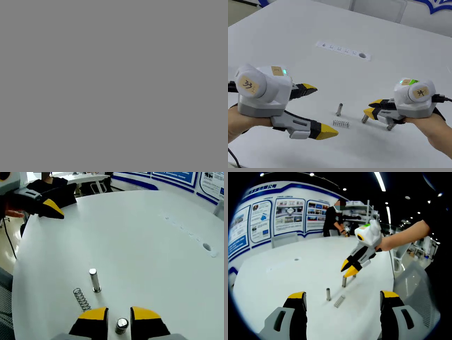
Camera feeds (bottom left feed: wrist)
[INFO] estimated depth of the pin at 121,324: 12.2 cm
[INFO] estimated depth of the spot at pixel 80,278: 24.0 cm
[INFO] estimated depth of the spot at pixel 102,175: 183.8 cm
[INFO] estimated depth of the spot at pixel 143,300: 20.2 cm
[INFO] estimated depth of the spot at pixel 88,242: 32.6 cm
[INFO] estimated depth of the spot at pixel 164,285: 22.4 cm
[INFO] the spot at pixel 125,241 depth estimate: 32.9 cm
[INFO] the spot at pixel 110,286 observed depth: 22.8 cm
